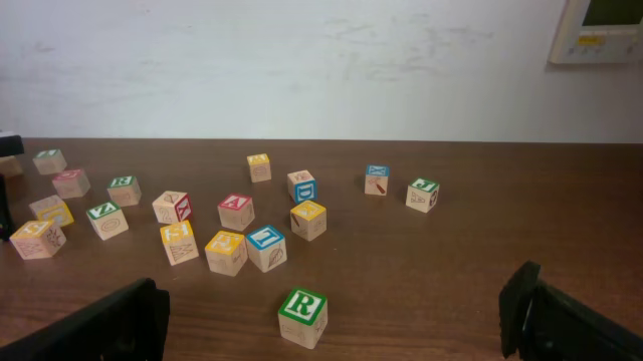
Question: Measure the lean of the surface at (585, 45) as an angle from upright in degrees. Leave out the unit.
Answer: 3

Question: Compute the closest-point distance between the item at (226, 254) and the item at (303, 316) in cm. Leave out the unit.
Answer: 8.0

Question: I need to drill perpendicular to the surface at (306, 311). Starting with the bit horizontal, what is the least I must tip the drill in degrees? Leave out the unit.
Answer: 88

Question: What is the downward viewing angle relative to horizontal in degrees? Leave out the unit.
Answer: 30

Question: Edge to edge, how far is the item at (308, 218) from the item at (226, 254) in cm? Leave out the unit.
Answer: 6.2

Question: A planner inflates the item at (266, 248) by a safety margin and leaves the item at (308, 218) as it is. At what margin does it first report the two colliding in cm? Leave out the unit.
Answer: 3.3

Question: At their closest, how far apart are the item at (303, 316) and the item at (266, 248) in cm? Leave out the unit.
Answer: 6.3

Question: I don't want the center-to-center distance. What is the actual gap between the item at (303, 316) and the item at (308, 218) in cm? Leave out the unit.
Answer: 9.9

